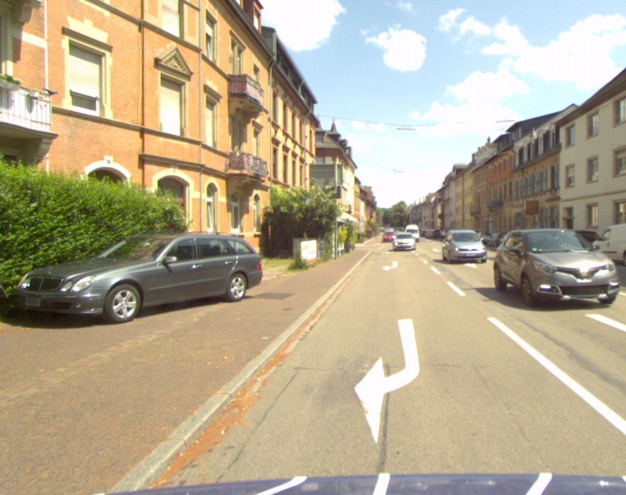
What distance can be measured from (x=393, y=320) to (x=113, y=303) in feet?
15.4

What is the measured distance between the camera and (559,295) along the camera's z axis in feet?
28.7

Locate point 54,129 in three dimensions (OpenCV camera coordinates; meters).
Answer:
(-6.57, -3.10, 13.67)

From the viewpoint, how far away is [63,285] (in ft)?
26.0

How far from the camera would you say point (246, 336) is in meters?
7.86

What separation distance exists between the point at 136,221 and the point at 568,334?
28.9 feet

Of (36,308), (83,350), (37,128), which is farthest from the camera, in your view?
(37,128)

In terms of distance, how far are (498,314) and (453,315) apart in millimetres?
863

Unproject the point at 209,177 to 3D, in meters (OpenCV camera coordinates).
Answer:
(-3.81, -2.72, 19.33)

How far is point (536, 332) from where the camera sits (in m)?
7.18

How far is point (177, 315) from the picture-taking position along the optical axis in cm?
972

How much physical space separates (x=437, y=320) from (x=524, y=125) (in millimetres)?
48371

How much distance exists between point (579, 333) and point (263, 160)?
2152 centimetres

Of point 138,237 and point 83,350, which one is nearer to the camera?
point 83,350

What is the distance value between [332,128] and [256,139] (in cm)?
3371

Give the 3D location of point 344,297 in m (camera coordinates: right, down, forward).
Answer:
(0.95, 1.31, 12.72)

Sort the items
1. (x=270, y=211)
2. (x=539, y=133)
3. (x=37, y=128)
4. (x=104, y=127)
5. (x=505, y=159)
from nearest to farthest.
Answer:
1. (x=37, y=128)
2. (x=104, y=127)
3. (x=270, y=211)
4. (x=539, y=133)
5. (x=505, y=159)

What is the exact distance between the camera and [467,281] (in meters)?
14.6

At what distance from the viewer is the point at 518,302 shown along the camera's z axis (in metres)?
9.64

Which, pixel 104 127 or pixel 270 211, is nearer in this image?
pixel 104 127

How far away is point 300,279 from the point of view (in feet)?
54.7

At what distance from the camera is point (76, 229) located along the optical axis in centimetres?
959

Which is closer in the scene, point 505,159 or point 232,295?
point 232,295
